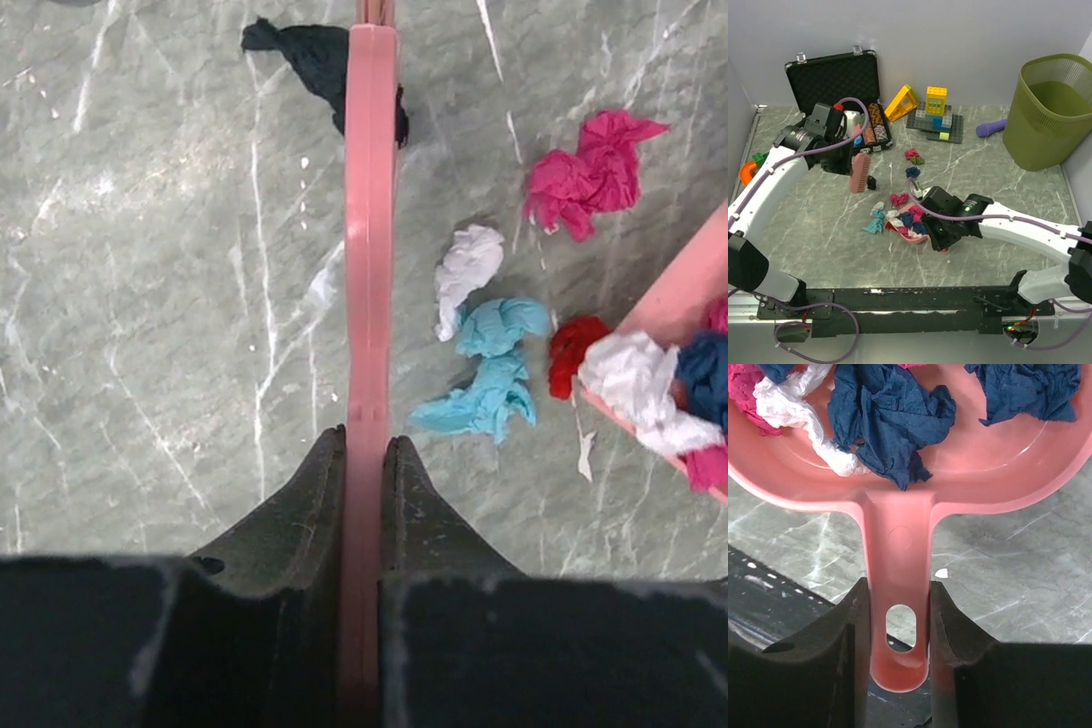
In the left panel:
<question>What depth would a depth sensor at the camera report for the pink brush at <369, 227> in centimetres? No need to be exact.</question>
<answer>14 cm</answer>
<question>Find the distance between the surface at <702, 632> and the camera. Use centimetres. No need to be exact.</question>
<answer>3 cm</answer>
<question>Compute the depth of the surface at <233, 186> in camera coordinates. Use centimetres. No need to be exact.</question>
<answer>31 cm</answer>
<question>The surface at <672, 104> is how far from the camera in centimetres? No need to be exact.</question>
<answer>32 cm</answer>
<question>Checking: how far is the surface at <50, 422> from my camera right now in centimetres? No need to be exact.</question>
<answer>34 cm</answer>
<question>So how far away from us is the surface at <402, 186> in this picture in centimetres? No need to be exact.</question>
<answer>32 cm</answer>
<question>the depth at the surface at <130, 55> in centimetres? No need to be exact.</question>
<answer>29 cm</answer>
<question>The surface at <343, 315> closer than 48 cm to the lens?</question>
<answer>yes</answer>
